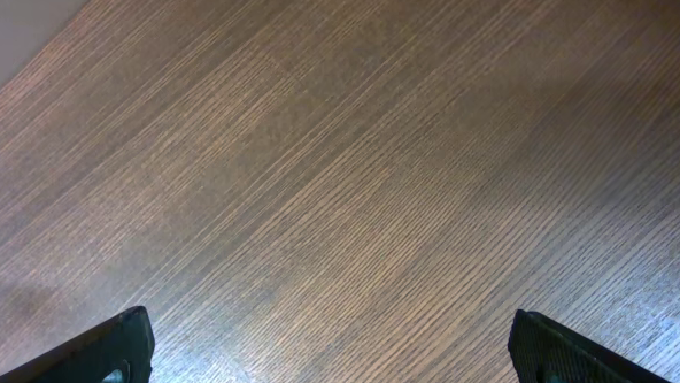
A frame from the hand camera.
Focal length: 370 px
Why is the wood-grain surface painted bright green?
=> It isn't green; the wood-grain surface is brown.
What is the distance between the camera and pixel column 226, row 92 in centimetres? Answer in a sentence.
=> From the viewpoint of this photo, pixel column 226, row 92 is 28.2 cm away.
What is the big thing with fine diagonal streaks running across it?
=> A wood-grain surface, likely a tabletop
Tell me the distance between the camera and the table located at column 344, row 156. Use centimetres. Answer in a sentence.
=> Seen from the camera, the table located at column 344, row 156 lies at a depth of 26.4 cm.
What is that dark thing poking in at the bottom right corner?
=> It looks like one of the gripper's black fingers.
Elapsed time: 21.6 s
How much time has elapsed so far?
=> The elapsed time is 21.6 s.
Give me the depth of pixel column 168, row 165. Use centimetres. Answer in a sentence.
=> The camera is separated from pixel column 168, row 165 by 27.8 cm.
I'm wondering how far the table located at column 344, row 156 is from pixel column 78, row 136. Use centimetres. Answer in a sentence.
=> The Euclidean distance from pixel column 78, row 136 to the table located at column 344, row 156 measures 21.1 cm.
